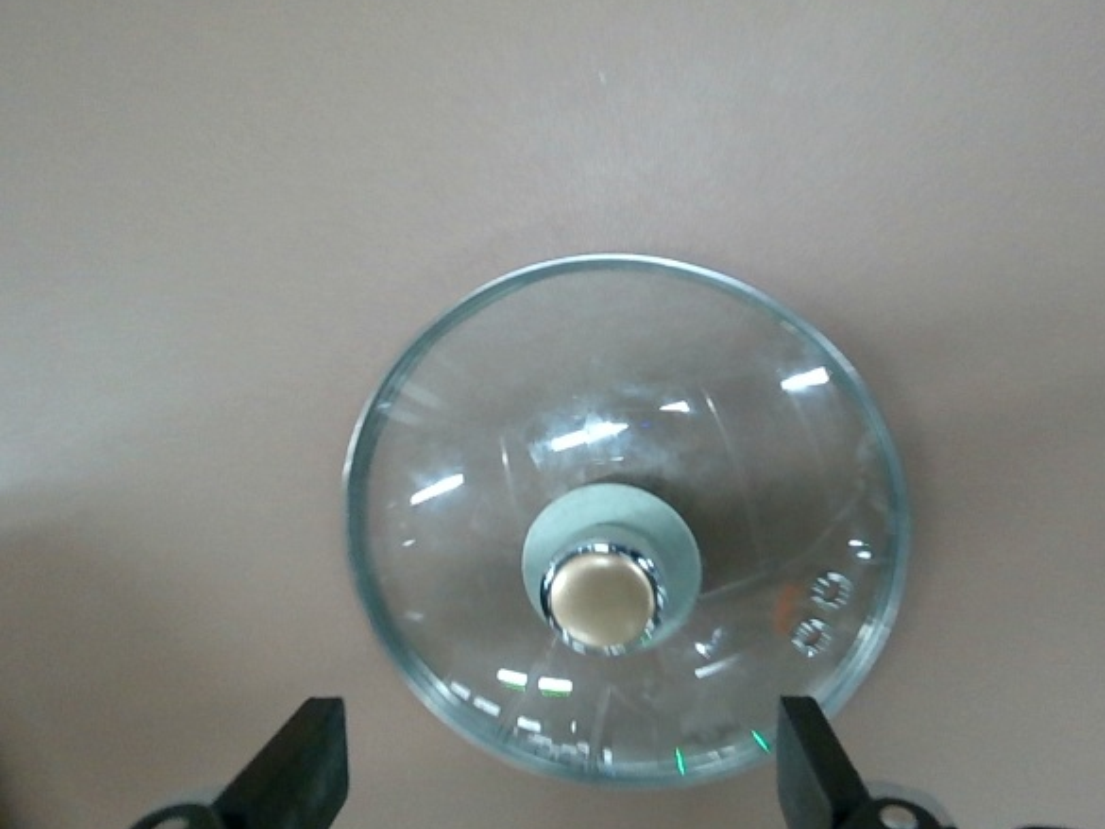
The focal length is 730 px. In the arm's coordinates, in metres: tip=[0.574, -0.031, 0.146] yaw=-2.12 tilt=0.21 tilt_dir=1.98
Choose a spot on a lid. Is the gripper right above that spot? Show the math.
Lid: at (628, 505)
Going straight down, the gripper lands at: (613, 544)
Offset right in the picture: about 0.003 m
Offset up in the picture: about 0.007 m
Picture right, in the arm's axes = (cos(yaw), sin(yaw)) = (cos(-2.12), sin(-2.12)) = (-0.522, -0.853)
Picture up, in the arm's axes = (-sin(yaw), cos(yaw)) = (0.853, -0.522)
Move = offset right * picture right + offset up * picture up = 0.003 * (-0.522, -0.853) + 0.007 * (0.853, -0.522) = (0.004, -0.006) m
Goal = tip + move = (0.574, -0.031) + (0.004, -0.006) = (0.578, -0.037) m
Length of the move = sqrt(0.004^2 + (-0.006)^2) = 0.007 m
Lined up (within 0.02 m)? 0.007 < 0.02, so yes
